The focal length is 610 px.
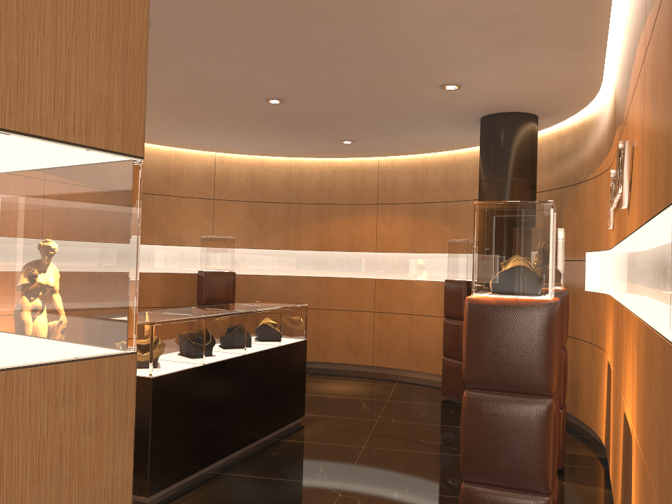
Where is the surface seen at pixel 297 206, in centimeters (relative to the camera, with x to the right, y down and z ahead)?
(-61, -73, 973)

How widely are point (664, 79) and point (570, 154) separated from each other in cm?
505

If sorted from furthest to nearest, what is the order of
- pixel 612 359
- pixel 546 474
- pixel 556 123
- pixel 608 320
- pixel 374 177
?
pixel 374 177 → pixel 556 123 → pixel 608 320 → pixel 612 359 → pixel 546 474

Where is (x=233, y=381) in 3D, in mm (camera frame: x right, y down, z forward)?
(-845, 1071, 5057)

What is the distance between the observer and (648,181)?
243 centimetres

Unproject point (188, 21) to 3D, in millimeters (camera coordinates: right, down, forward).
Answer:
(-1030, -1609, 4272)

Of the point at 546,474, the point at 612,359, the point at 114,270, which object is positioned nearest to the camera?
the point at 114,270

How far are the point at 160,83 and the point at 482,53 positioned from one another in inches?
118

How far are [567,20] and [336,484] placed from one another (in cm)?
365

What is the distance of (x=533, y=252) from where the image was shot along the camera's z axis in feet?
10.3

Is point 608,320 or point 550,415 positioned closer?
point 550,415

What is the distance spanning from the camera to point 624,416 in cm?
335

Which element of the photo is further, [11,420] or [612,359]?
[612,359]

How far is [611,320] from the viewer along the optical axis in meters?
4.93

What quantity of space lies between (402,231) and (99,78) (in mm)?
8209

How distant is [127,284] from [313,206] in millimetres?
8504

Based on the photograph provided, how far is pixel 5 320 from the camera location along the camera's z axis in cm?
104

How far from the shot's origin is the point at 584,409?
20.5ft

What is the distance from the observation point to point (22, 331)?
1.06 m

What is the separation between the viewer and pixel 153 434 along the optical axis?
411cm

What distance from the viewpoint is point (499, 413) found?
10.3 ft

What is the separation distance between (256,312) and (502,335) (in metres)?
2.76

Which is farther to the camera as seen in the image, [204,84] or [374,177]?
[374,177]
